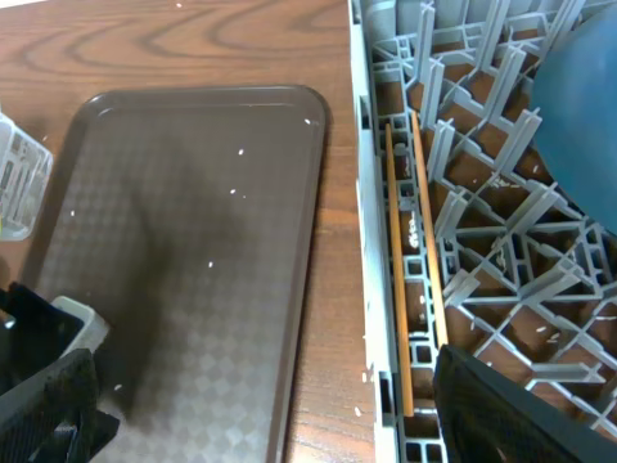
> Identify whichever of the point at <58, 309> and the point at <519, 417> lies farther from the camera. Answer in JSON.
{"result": "point at <58, 309>"}
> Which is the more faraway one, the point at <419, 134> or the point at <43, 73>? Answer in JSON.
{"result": "point at <43, 73>"}
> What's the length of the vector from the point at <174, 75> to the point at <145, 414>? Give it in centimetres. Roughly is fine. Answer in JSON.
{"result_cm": 36}
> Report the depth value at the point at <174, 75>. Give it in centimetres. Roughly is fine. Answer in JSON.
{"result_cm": 47}
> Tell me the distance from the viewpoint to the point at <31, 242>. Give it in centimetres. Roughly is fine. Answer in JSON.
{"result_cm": 42}
